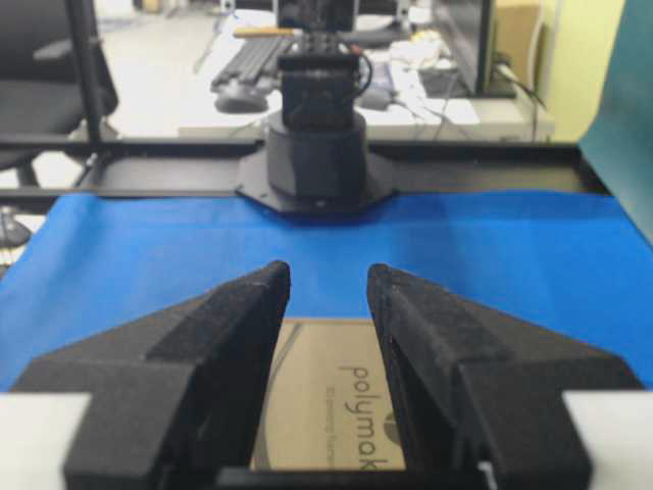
Q1. Checking: how far is point 542,163 from my camera right now?
A1. 87.4cm or so.

Q2. How much farther than point 634,270 is point 251,172 from the camera?
A2. It's 14.9cm deeper.

Q3. Tell me how far into the scene point 267,238 sits, measured from the camera.
A3. That's 71.9cm.

